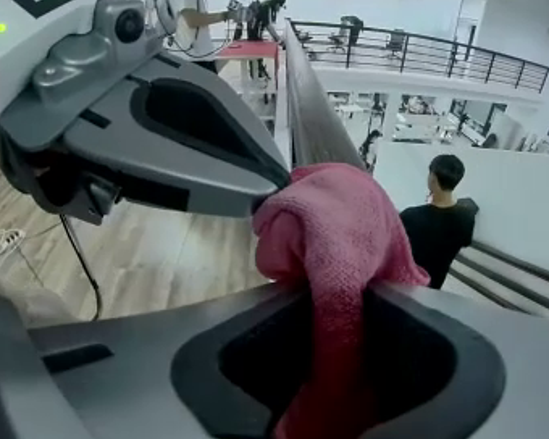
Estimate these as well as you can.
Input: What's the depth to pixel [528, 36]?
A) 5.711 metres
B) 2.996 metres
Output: B
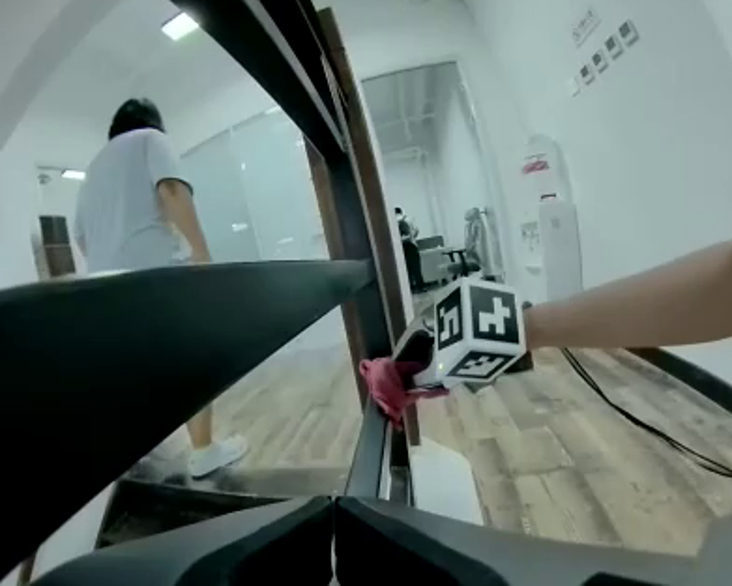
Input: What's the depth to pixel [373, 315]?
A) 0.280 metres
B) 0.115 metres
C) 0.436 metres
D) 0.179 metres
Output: C
